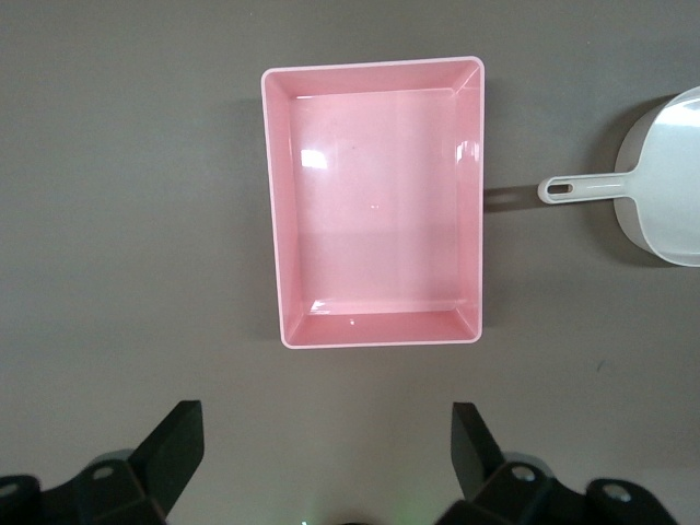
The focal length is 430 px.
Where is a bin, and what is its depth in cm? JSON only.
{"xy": [372, 209], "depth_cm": 57.6}
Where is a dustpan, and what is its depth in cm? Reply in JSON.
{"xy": [656, 186], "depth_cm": 56.3}
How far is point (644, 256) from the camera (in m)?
0.584
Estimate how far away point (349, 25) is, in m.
0.535
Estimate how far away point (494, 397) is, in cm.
62.6
